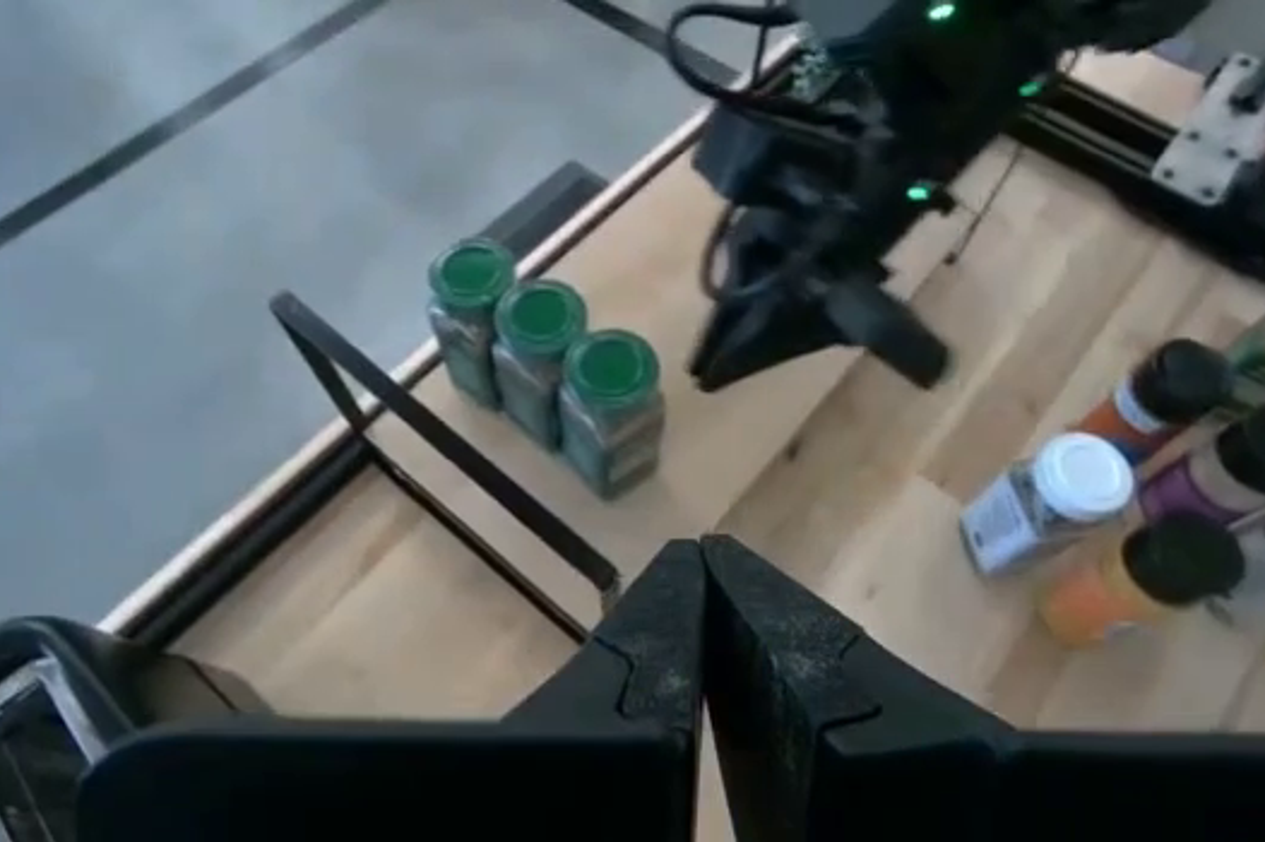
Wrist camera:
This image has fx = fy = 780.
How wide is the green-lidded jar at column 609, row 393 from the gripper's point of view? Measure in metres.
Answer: 0.05 m
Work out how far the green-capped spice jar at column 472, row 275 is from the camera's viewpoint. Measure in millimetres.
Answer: 386 mm
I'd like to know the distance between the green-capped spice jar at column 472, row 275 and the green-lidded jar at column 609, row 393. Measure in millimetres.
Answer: 97 mm
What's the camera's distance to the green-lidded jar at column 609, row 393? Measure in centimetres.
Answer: 35 cm
